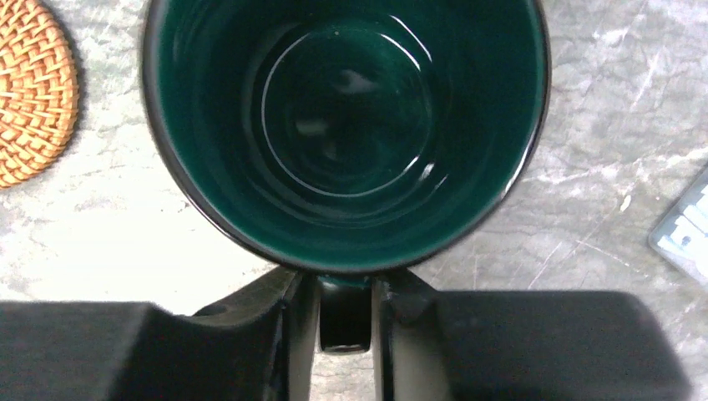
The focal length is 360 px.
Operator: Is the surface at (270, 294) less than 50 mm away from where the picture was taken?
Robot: no
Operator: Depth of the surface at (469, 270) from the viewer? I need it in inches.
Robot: 7.4
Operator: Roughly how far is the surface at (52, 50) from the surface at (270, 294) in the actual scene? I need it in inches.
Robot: 6.1
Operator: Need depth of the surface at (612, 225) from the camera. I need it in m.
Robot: 0.190
